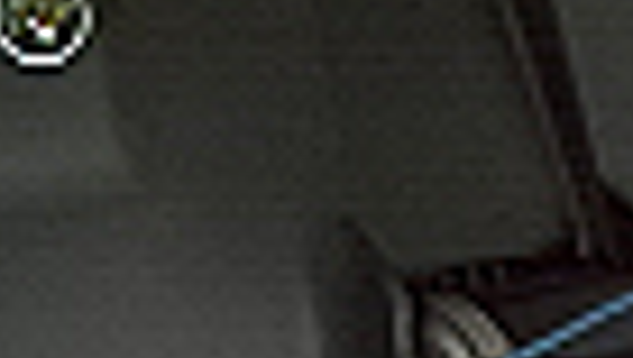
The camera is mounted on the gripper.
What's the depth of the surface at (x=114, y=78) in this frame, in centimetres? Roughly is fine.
About 46 cm
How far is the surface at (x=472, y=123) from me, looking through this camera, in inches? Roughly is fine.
About 23 in
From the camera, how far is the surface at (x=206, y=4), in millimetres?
About 490 mm
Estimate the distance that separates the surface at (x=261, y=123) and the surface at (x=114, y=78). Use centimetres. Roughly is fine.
About 9 cm
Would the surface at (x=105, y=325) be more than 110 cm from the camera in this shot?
No
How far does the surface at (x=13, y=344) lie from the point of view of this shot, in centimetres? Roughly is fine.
About 43 cm
